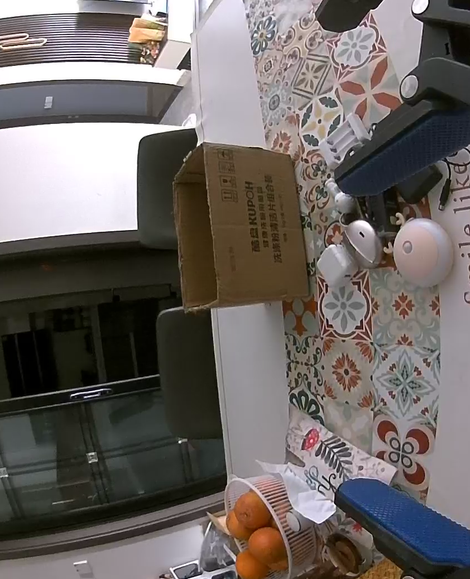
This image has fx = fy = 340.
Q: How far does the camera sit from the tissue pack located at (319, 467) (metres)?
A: approx. 0.416 meters
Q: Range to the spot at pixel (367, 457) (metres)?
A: approx. 0.383 meters
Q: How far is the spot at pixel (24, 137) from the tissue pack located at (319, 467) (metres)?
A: approx. 1.805 meters
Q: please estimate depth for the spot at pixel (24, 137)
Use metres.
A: approx. 1.350 meters
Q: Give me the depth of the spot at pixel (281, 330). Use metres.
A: approx. 0.588 meters
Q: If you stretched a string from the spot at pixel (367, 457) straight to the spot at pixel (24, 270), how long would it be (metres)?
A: approx. 1.720 meters
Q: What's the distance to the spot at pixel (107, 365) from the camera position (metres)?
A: approx. 3.079 meters
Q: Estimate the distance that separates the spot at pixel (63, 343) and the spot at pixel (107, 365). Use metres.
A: approx. 0.485 meters
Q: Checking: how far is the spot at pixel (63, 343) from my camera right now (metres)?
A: approx. 2.880 meters
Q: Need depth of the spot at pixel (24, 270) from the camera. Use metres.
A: approx. 1.519 meters
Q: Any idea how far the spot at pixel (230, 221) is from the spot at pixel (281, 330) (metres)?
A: approx. 0.231 meters
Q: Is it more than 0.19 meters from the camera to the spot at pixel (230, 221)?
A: yes
